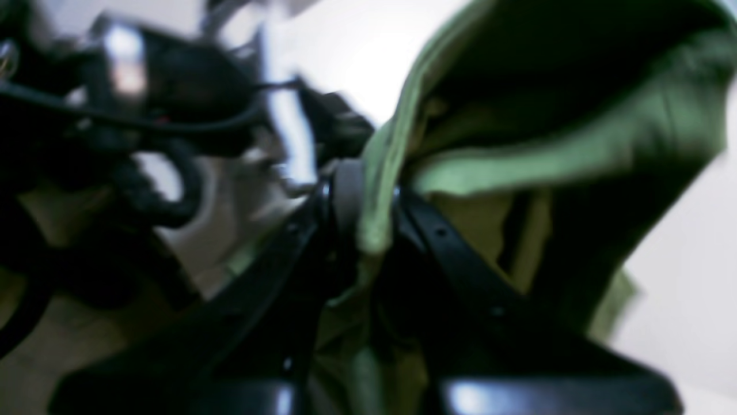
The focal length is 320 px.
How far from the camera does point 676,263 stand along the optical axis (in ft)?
0.73

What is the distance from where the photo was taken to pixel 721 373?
0.20 meters

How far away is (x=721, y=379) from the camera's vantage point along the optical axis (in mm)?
196

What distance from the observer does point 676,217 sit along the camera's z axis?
0.23 meters

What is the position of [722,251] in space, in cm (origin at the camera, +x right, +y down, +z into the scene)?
(25.7, 3.2, 22.5)

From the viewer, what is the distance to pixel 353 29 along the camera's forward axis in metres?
0.29

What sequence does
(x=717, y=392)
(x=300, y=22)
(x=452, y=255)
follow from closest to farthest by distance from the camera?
(x=452, y=255) < (x=717, y=392) < (x=300, y=22)

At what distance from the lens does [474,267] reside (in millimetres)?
69

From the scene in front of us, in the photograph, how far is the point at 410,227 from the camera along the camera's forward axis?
0.287 ft

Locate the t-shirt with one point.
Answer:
(576, 150)

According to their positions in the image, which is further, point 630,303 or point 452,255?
point 630,303

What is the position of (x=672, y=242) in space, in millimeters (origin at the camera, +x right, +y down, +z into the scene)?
(223, 25, 229)

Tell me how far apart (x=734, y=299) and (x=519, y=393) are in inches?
11.70

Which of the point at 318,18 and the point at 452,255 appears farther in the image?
the point at 318,18

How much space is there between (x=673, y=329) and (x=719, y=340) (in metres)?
0.03

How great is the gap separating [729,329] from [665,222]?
3.10 inches

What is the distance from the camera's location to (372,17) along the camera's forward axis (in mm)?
300
